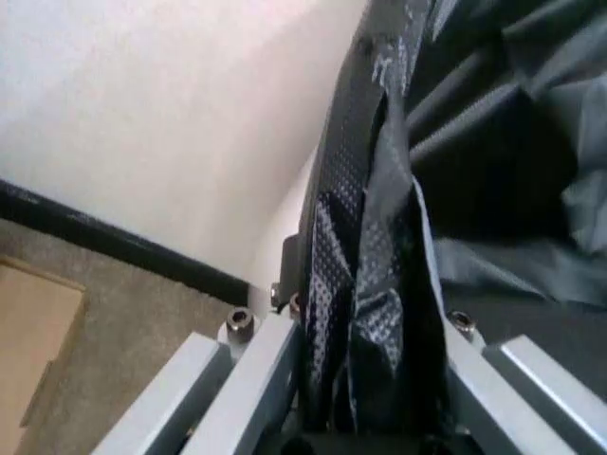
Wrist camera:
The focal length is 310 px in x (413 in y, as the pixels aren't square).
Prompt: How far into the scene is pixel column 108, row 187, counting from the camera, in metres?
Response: 0.391 metres

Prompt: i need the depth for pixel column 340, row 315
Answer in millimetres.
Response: 77 millimetres

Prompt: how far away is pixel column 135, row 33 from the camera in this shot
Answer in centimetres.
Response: 28.9 centimetres

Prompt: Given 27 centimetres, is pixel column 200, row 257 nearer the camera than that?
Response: no

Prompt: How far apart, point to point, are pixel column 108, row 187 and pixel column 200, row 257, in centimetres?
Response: 14.1 centimetres

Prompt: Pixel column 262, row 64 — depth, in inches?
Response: 12.2 inches

